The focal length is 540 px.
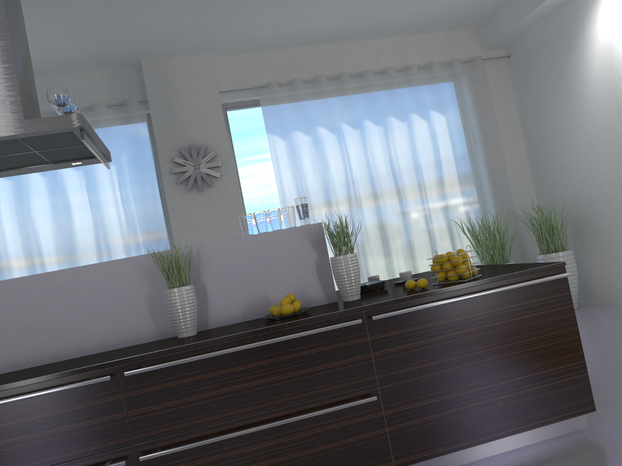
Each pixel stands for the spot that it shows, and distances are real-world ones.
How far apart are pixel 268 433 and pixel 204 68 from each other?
4.45 m

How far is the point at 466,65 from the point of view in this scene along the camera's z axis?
657cm

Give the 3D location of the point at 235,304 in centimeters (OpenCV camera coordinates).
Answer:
(-40, 38, 286)

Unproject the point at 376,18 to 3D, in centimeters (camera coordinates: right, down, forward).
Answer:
(71, -231, 580)

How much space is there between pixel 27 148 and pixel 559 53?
5.30m

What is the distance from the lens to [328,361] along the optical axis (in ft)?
8.04

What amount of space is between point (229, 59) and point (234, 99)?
46 centimetres

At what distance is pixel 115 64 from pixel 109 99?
14.9 inches

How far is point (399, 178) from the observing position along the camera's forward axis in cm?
627

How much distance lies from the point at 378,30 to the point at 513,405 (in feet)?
15.5

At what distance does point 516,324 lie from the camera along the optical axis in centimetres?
265

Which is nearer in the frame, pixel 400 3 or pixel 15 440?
pixel 15 440

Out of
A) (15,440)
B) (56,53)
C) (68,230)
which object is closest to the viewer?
(15,440)

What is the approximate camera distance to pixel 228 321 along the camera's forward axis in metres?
2.84

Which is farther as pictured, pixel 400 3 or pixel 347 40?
pixel 347 40

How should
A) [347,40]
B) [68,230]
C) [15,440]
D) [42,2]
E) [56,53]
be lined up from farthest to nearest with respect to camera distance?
[347,40], [68,230], [56,53], [42,2], [15,440]

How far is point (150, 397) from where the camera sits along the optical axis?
229 cm

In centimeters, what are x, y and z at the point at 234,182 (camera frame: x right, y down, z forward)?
(-82, -54, 578)

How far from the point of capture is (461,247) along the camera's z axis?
6.34 m

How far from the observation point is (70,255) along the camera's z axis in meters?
5.47

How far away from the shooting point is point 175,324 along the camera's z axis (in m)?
2.63

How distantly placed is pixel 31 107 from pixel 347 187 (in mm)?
3662

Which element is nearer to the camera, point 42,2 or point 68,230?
point 42,2
